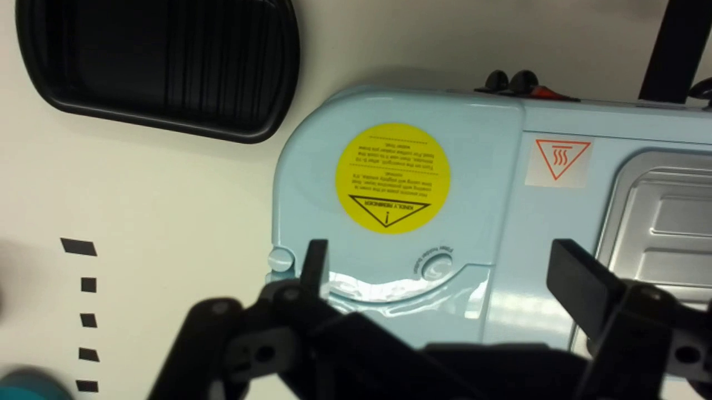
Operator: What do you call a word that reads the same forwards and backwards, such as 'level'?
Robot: A word that reads the same both ways is called a palindrome.
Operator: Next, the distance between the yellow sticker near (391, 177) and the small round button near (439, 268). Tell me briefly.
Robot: They're about 6.4 centimetres apart.
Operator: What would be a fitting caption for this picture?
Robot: Robot gripper above a pale blue appliance
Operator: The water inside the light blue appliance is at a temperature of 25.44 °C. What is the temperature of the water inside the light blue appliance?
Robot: The water inside the appliance is at 25.44 °C.
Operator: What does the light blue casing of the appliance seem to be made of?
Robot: Smooth plastic
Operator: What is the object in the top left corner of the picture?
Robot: A black tray
